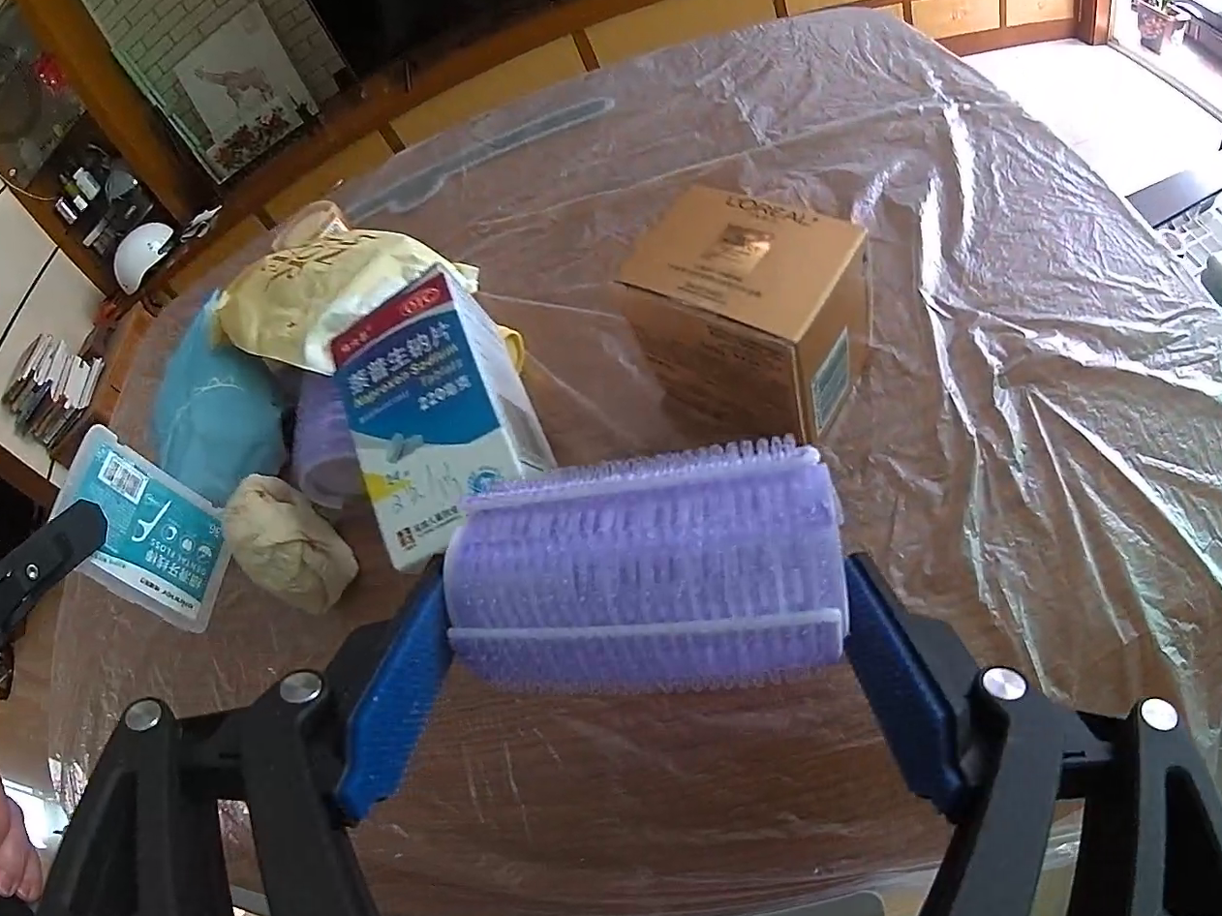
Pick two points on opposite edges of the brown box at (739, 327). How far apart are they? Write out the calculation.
True span ≈ 6.6 cm
Edge pixels: (720, 420), (767, 201)
Apparent span = √((767 − 720)² + (420 − 201)²) = 224 px
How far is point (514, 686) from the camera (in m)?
0.104
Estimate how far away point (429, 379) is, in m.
0.158
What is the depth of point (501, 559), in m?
0.104
